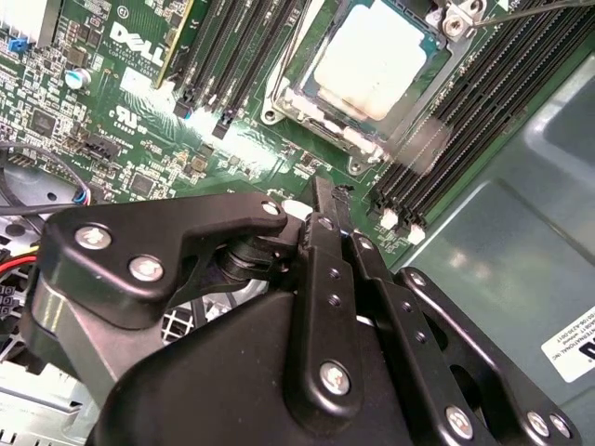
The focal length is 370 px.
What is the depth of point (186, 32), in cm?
15.3
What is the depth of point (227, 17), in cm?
16.8
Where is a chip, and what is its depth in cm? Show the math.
Position in the image: (42, 124)
Endpoints: (30, 119), (54, 127)
Size in pixels = √((54 − 30)² + (127 − 119)²) = 25 px
Physical size ≈ 1.3 cm
Depth = focal length × physical size / size in pixels = 370 × 1.3 / 25 = 19.2 cm
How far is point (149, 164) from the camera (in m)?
0.208
